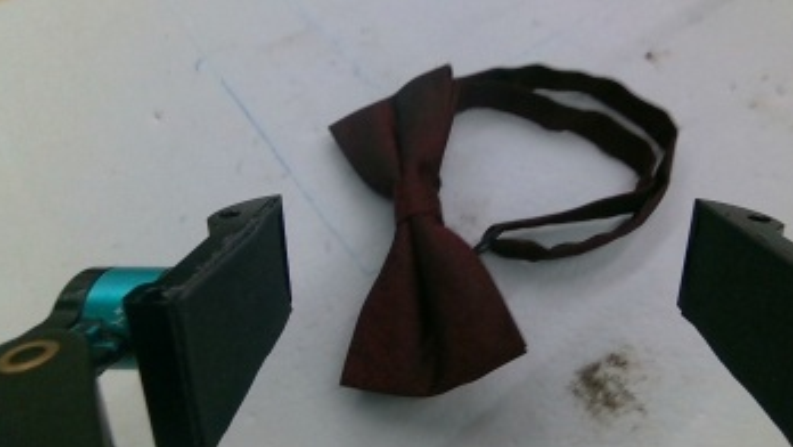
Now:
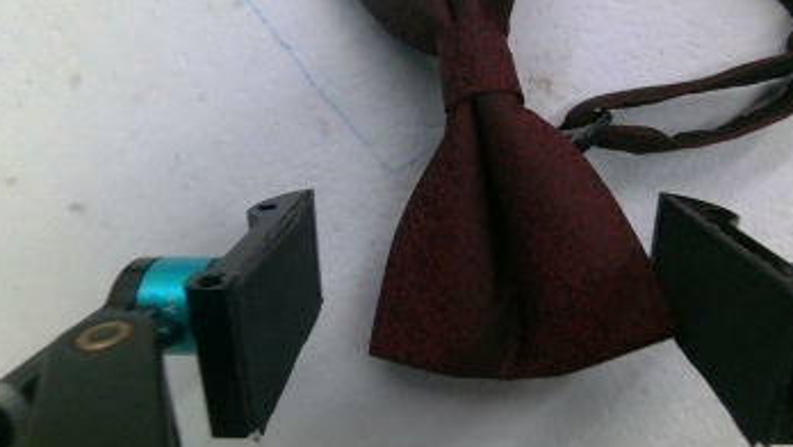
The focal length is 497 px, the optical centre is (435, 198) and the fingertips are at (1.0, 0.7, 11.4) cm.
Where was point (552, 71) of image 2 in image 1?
[476, 212]
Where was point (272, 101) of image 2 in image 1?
[297, 230]
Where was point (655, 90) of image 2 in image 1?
[540, 218]
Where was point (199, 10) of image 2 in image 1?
[260, 179]
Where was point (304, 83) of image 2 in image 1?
[318, 220]
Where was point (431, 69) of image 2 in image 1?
[392, 208]
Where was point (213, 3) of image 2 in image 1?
[269, 176]
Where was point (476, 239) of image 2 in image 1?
[410, 303]
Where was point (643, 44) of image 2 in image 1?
[538, 194]
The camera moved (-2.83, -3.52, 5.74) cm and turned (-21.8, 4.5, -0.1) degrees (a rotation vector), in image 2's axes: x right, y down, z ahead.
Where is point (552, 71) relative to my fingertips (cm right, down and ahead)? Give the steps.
Match in image 1: (476, 212)
Lens distortion: small
With the camera's turn undone = (476, 212) rotated by (21.8, -4.5, 0.1) degrees = (438, 16)
Shift in x = 438 − 552 = -114 px
Pixels from centre = 438 − 435 = 3 px
Depth = (focal length × move right − pixels from centre × move ahead) / shift = (497 × (-2.83) − 3 × 5.74) / (-114) = (-1406.51 − 17.22) / (-114) = -1423.73 / (-114) = 12.5 cm
Right of the camera = (x − centre x) × depth / focal length = (552 − 435) × 12.5 / 497 = 2.9 cm
Down from the camera = (y − centre y) × depth / focal length = (71 − 198) × 12.5 / 497 = -3.2 cm
Offset = (right, down, depth) − fingertips = (2.9, -3.2, 12.5) − (1.0, 0.7, 11.4) = (1.9, -3.9, 1.1) cm
Between the fingers? no
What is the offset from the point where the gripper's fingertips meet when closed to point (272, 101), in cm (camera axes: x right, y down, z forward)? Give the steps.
Match in image 1: (297, 230)
Lens distortion: small
With the camera's turn undone = (297, 230) rotated by (21.8, -4.5, 0.1) degrees = (245, 33)
Shift in y = 33 − 101 = -68 px
Pixels from centre = 33 − 198 = -165 px
Depth = (focal length × move down − pixels from centre × move ahead) / shift = (497 × (-3.52) − (-165) × 5.74) / (-68) = (-1749.44 − (-947.1)) / (-68) = -802.34 / (-68) = 11.8 cm
Right of the camera = (x − centre x) × depth / focal length = (272 − 435) × 11.8 / 497 = -3.9 cm
Down from the camera = (y − centre y) × depth / focal length = (101 − 198) × 11.8 / 497 = -2.3 cm
Offset = (right, down, depth) − fingertips = (-3.9, -2.3, 11.8) − (1.0, 0.7, 11.4) = (-4.9, -3.0, 0.4) cm
Between the fingers? no
